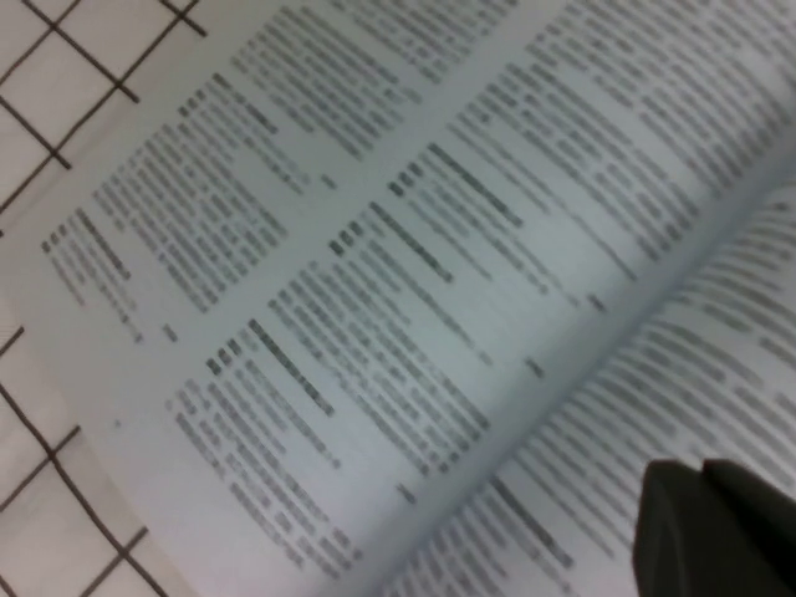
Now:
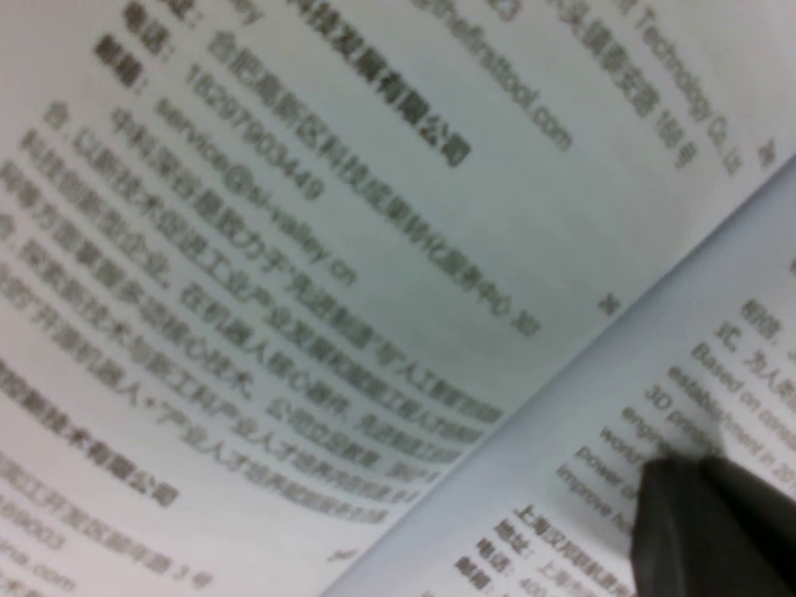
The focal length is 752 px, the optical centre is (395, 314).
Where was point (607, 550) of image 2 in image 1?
[555, 557]
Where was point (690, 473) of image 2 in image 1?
on the gripper
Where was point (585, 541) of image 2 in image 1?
[544, 552]
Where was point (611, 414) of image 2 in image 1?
[554, 483]
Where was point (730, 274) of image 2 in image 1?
[603, 416]
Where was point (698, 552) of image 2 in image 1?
on the gripper
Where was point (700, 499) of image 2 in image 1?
on the gripper
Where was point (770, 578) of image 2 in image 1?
on the gripper
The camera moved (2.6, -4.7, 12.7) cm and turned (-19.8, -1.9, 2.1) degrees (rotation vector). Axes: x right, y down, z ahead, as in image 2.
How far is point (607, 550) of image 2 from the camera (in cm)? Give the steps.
Match in image 1: (555, 557)
Lens distortion: small
Corrected for the turn = (555, 557) rotated by (19.8, 1.9, -2.1) degrees = (577, 284)
Shift in y = 284 - 550 = -266 px
Pixels from centre = 284 - 314 = -30 px
Depth = (focal length · move down - pixels from centre · move ahead) / shift = (752 · (-4.7) - (-30) · 12.7) / (-266) = (-3534.4 - (-381)) / (-266) = -3153.4 / (-266) = 11.9 cm
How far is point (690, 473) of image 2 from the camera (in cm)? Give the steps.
Match in image 1: it moves with the camera, so can't triangulate
Estimated depth ≈ 10.9 cm
